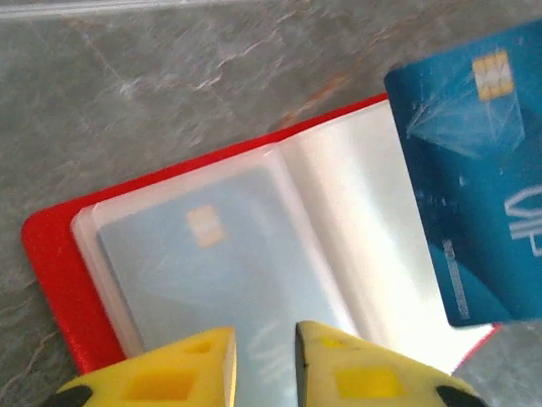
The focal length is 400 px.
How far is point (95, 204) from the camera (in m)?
0.104
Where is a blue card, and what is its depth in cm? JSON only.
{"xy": [499, 186], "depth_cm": 11.2}
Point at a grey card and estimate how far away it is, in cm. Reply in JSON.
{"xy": [201, 257], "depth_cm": 11.0}
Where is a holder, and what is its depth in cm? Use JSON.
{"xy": [347, 216], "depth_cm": 13.4}
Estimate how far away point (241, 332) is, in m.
0.110
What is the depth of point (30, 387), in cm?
9.3
